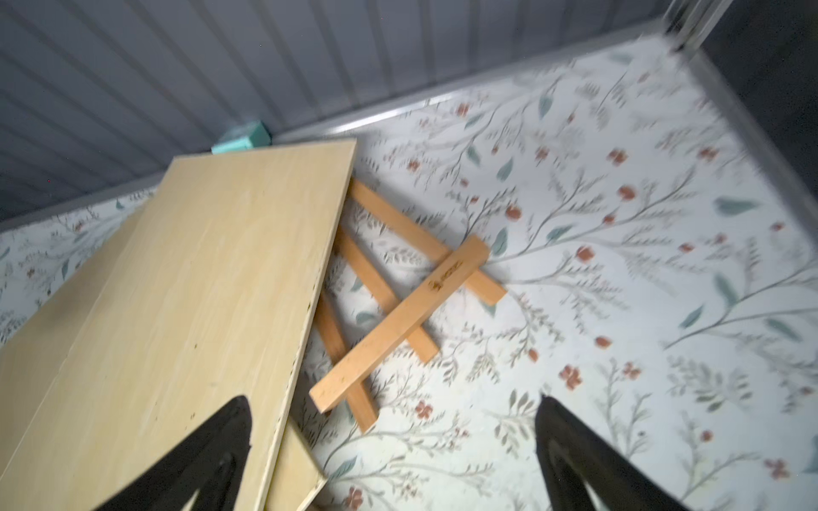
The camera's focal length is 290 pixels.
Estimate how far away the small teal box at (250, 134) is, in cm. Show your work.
Real size ≈ 7.2 cm
Endpoints: (218, 139), (269, 132)
Apparent size = √((269 - 218)² + (139 - 132)²) = 51 px
Depth = focal length × real size / apparent size = 290 × 7.2 / 51 = 40.9 cm
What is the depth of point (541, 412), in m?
0.091
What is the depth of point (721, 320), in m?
0.232
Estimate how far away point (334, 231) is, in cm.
28.1
